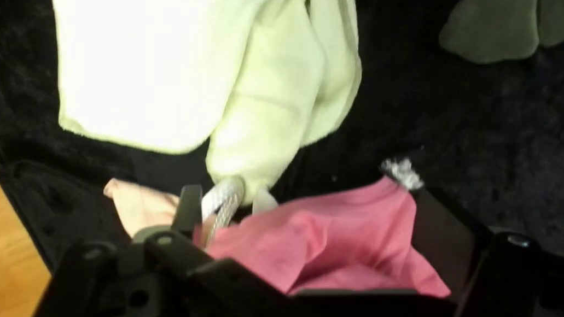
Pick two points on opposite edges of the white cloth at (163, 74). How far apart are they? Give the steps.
Physical size ≈ 25.7 cm
Edges: (58, 74), (360, 74)
Size in the image = 360 - 58 = 302 px
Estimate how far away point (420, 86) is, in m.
0.313
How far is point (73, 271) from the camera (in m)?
0.099
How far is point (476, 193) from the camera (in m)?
0.325
